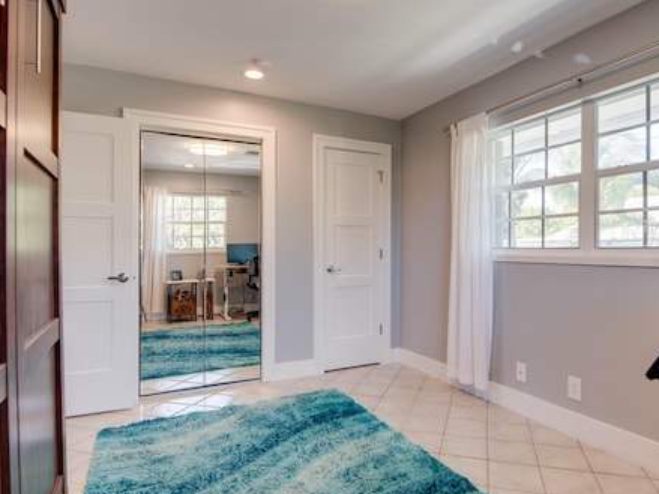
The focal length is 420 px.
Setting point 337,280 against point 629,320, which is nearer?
point 629,320

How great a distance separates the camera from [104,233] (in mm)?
3001

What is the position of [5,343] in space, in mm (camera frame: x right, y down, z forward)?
(-736, 219, 1001)

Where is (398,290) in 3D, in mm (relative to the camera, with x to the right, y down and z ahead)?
(697, 433, 4142)

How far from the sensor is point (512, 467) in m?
2.12

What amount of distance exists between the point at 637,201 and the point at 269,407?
8.56 ft

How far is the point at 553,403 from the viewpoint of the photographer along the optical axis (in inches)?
101

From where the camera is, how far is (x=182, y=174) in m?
3.45

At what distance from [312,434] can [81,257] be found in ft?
6.37

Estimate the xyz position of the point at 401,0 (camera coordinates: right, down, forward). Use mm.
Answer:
(381, -1286, 2173)

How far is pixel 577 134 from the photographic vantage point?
100 inches

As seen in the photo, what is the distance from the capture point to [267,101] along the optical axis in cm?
359

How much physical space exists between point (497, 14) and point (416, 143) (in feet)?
5.60

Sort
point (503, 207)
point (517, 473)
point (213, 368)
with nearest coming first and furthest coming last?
point (517, 473)
point (503, 207)
point (213, 368)

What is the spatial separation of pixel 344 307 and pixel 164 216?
173cm

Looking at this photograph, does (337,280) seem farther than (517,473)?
Yes

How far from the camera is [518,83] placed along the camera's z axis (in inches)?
111

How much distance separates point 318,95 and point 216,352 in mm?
2350

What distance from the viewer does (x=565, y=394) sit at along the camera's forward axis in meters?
2.50

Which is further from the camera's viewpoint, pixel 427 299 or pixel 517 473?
pixel 427 299

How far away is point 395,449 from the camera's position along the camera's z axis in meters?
2.30

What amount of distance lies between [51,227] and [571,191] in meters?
2.73

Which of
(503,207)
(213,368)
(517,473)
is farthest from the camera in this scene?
(213,368)
